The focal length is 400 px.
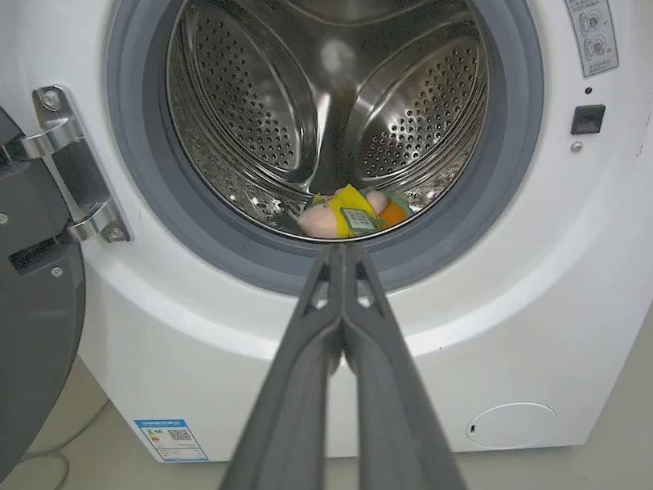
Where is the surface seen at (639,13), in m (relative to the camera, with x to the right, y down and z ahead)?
(0.208, -0.154, 0.239)

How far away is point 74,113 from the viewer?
0.31 metres

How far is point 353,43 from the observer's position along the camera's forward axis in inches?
24.16

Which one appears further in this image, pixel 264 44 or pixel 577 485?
pixel 264 44

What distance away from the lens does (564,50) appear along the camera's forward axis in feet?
0.87

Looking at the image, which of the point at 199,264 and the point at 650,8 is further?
the point at 199,264

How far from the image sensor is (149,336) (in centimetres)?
43.4

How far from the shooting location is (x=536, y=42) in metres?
0.26

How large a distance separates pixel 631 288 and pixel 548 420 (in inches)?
8.75

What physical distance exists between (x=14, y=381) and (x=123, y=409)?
20.8cm

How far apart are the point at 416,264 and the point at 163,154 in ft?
0.83

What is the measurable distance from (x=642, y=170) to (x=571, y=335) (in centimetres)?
18.7

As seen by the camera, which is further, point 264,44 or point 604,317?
point 264,44

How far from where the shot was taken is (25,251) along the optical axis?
1.033 ft

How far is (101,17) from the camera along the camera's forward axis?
278 millimetres

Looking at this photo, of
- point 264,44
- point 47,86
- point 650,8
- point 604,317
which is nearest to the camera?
point 650,8

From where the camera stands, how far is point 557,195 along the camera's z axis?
1.077 feet

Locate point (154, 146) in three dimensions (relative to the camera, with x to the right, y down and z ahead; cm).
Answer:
(-14.7, -8.4, 34.5)

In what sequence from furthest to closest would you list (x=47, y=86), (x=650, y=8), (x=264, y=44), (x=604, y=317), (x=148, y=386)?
(x=264, y=44) → (x=148, y=386) → (x=604, y=317) → (x=47, y=86) → (x=650, y=8)

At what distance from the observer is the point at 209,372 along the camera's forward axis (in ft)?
1.52

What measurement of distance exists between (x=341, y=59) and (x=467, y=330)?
0.47m

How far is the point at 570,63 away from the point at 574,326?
0.843ft

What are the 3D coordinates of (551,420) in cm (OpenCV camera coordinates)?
(28.5, 22.4, 48.7)
